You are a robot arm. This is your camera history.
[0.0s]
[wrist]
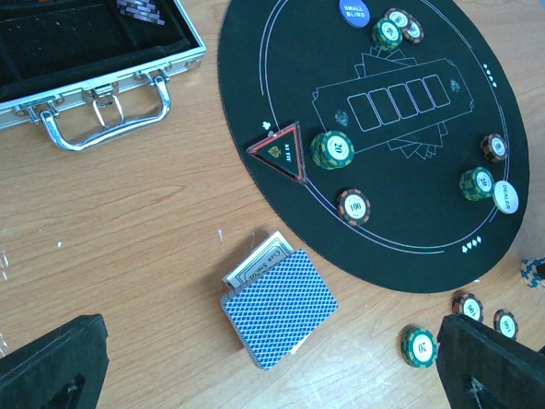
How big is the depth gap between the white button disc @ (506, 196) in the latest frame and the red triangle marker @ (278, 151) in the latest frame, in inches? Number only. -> 5.1
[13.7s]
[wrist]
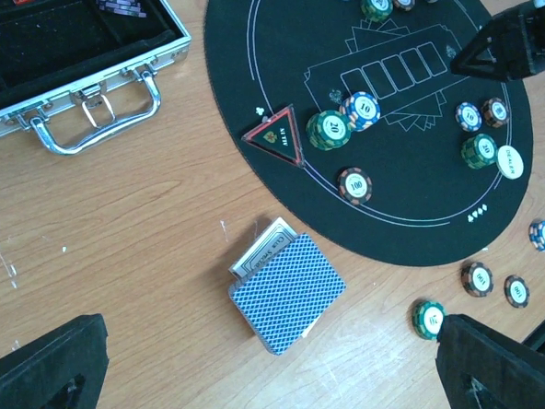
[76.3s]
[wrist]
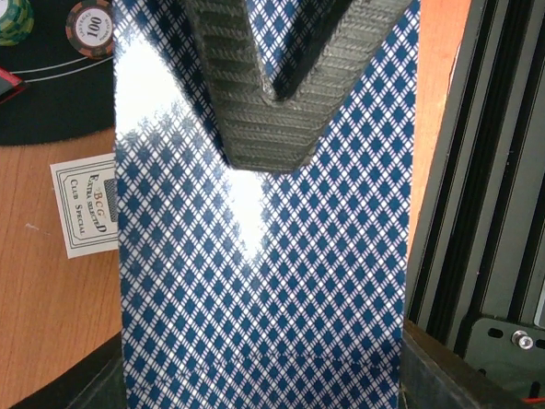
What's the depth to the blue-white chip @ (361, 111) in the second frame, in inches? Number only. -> 15.8
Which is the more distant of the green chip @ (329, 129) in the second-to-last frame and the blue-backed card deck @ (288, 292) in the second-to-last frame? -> green chip
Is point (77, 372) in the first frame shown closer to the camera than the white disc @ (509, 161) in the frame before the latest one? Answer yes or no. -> Yes.
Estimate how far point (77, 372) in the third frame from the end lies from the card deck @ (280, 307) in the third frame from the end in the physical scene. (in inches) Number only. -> 8.8
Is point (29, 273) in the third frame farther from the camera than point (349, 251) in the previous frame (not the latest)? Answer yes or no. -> No.
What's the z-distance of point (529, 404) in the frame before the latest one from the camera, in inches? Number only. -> 2.4
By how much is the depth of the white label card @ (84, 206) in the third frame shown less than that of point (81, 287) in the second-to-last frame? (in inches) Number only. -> 1.4
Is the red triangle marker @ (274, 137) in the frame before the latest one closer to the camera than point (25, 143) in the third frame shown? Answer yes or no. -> No.
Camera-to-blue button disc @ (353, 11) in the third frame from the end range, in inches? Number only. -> 18.4
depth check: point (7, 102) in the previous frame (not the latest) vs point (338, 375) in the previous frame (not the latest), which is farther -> point (338, 375) in the previous frame (not the latest)
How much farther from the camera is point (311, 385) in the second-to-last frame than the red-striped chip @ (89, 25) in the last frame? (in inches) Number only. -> 2.9
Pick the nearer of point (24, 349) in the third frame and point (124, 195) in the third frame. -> point (124, 195) in the third frame
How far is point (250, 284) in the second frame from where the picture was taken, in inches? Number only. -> 11.4
